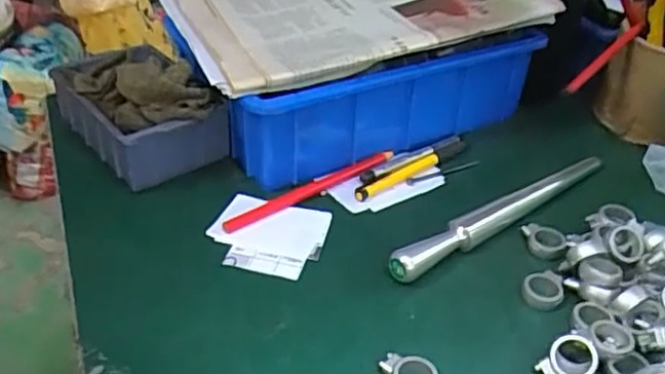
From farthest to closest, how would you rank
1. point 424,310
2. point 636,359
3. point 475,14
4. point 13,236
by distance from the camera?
point 13,236 > point 475,14 > point 424,310 > point 636,359

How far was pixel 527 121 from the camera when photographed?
617 mm

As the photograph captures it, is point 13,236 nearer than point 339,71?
No

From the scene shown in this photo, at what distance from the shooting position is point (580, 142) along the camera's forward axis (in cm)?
60.5

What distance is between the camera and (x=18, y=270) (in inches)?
60.44

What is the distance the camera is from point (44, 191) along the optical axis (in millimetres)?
1785

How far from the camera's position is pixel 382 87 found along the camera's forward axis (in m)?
0.505

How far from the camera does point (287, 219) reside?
1.580 feet

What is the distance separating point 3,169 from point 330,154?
157.0cm

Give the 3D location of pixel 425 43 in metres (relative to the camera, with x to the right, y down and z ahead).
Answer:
(0.070, -0.108, 0.487)

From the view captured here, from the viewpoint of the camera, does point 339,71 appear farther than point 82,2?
No

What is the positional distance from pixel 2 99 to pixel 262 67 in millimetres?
1484

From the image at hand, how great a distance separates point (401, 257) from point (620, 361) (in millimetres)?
142

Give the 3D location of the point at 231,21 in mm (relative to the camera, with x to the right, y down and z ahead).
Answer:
(-90, -148, 576)

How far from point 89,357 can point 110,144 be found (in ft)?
0.614

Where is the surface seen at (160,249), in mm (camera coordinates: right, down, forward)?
(-123, 45, 462)

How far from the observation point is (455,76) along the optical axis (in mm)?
537

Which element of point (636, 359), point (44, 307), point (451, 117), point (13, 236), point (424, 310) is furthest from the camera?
point (13, 236)

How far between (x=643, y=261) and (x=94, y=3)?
171.2 cm

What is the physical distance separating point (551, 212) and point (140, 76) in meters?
0.341

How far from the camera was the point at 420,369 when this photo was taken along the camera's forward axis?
0.365 metres

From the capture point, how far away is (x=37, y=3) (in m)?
2.229

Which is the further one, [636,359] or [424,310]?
[424,310]
